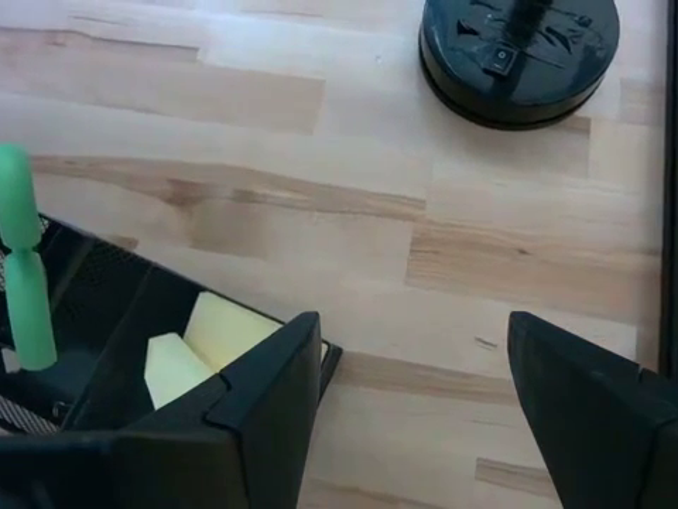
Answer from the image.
**Question:** Which direction and how far sideways to align the fingertips with the organizer seen at [17, 382]? Roughly is fine. Reply in plain English.
**Answer:** That's 226 mm left.

**Question:** If we only count the gripper's forward direction, how far is the organizer seen at [17, 382] from the fingertips? Roughly is fine. Reply in plain English.
**Answer:** Estimated 129 mm.

